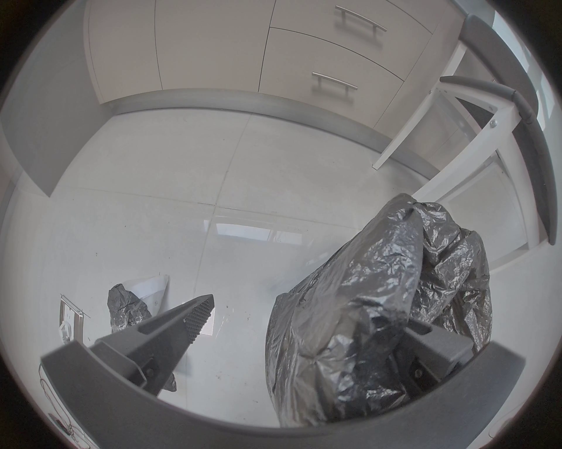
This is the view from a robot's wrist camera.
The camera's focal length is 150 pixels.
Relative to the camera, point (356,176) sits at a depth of 48.3 cm.
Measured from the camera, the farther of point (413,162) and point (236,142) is point (413,162).
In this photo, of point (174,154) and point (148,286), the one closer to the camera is point (148,286).
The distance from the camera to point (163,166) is 34.0 cm.
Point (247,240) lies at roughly 30.8 cm from the camera.
